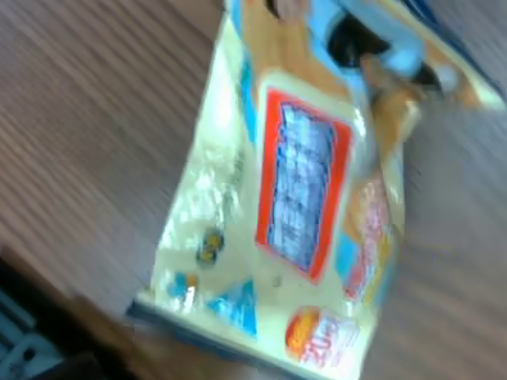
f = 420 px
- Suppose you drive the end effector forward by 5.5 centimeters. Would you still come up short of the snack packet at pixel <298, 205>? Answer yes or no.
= yes
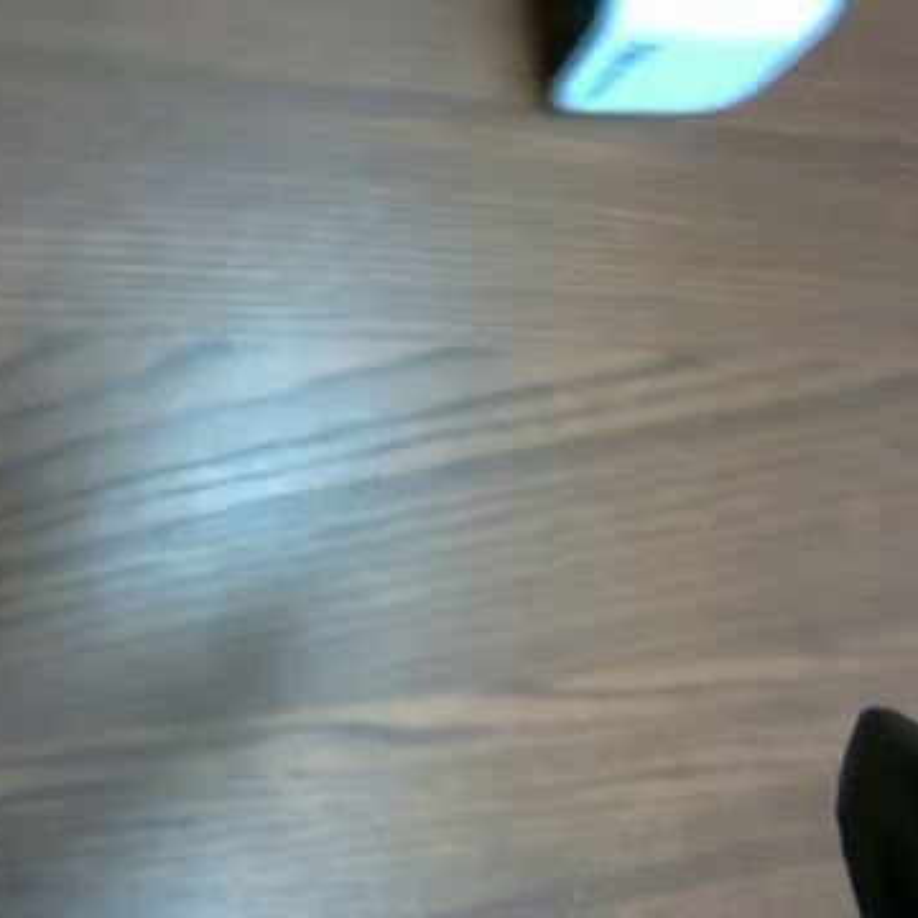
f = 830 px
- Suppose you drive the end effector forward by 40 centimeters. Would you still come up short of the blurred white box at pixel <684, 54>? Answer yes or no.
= no
